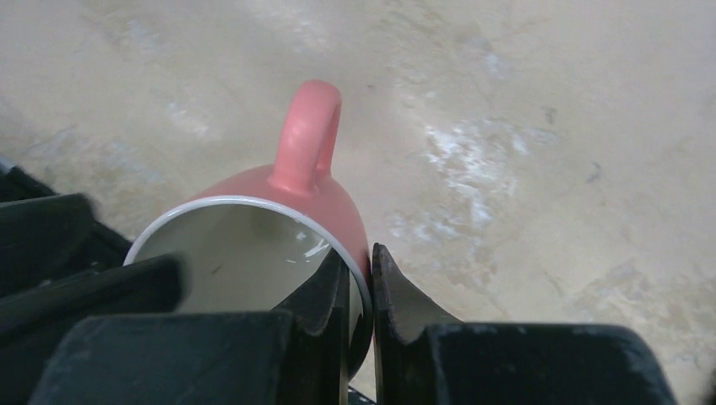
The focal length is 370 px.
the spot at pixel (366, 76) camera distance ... 31.5 cm
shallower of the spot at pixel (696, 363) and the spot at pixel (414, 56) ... the spot at pixel (414, 56)
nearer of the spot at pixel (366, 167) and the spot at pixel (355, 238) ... the spot at pixel (355, 238)
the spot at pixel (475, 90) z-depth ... 31.5 cm
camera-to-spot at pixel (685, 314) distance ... 37.3 cm
